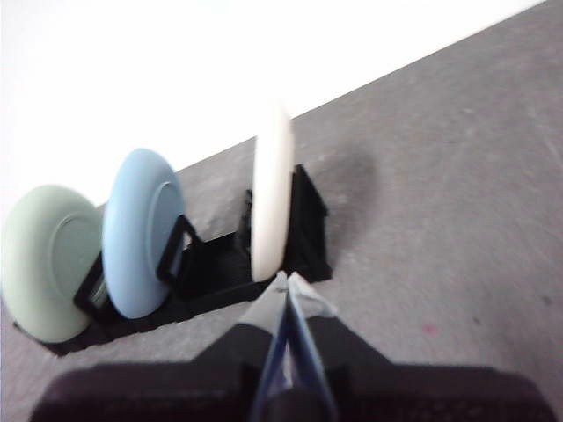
the rack at <211, 263> observed depth	53.0 cm
required lateral move for the rack at <211, 263>	Left
